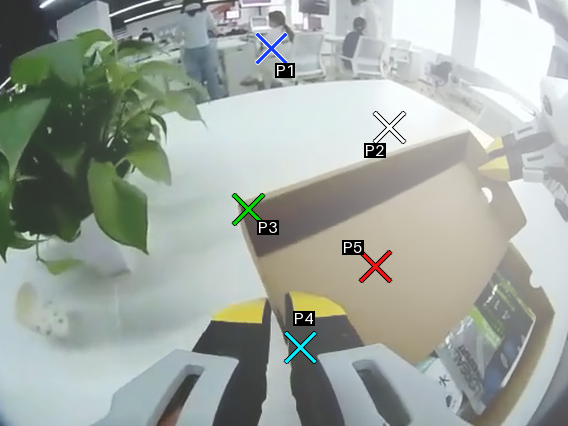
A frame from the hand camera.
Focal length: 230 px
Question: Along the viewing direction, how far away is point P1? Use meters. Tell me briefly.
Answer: It's about 2.126 metres away.

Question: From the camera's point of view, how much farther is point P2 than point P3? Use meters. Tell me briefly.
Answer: Around 0.420 metres, I think.

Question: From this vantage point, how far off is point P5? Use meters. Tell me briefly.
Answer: Its depth is about 0.150 metres.

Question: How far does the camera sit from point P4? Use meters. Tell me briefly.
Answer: It's roughly 0.067 metres from the lens.

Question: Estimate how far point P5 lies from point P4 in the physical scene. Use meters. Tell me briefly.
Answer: My estimate is 0.102 metres.

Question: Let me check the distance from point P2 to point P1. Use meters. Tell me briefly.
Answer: approx 2.322 metres

